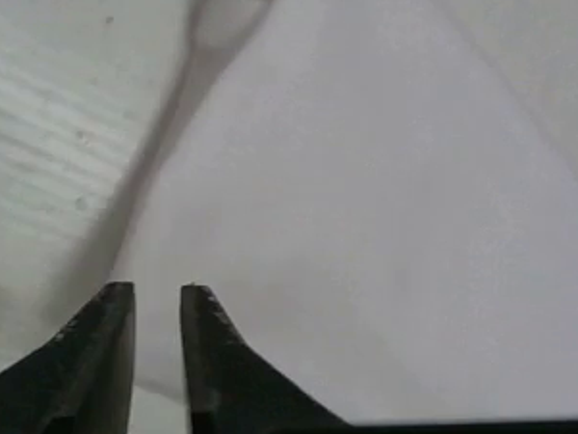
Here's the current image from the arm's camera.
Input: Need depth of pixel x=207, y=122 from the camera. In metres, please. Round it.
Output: The camera is 0.20 meters from pixel x=207, y=122.
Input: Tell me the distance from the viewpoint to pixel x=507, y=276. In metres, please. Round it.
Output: I'd say 0.33 meters.
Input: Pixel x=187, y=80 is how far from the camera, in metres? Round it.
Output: I'd estimate 0.20 meters.
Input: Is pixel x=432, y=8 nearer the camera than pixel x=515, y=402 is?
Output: yes
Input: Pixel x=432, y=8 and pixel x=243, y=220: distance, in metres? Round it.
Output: It's about 0.12 meters.
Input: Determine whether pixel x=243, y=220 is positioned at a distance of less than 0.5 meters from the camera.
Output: yes
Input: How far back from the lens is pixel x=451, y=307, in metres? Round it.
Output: 0.30 meters.
